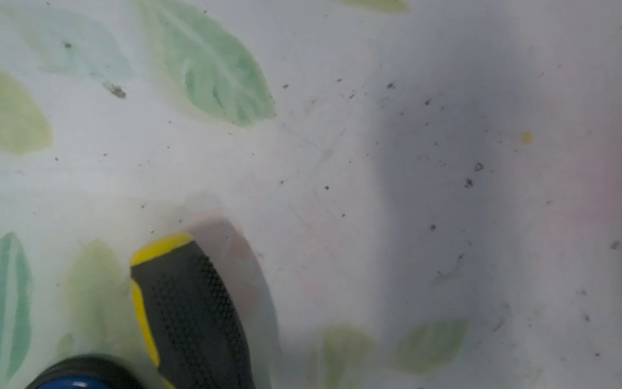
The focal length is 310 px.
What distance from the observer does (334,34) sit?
0.11 meters

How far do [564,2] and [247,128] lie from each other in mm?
122

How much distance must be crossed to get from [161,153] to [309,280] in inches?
2.44

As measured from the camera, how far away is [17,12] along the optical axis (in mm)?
93

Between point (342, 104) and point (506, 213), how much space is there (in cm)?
6.9

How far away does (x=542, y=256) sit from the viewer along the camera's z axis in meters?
0.12

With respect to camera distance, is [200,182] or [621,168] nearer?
[200,182]

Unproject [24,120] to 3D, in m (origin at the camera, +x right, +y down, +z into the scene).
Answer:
(-0.089, -0.021, 0.091)

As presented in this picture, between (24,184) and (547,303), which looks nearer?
(24,184)

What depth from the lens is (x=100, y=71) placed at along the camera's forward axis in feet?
0.31

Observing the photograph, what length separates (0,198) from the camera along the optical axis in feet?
0.29

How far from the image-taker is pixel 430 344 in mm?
107

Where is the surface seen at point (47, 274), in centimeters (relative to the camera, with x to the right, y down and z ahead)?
(-8.3, 2.3, 9.0)

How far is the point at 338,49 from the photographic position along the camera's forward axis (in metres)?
0.11

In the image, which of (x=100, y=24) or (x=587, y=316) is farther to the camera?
(x=587, y=316)

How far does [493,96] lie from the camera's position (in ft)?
0.38

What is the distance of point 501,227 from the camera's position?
4.46 inches

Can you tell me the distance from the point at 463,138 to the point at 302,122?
0.06 meters

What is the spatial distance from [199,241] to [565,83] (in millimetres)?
140

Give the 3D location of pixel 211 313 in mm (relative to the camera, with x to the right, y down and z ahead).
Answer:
(-27, 30, 79)

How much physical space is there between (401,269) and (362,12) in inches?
3.27
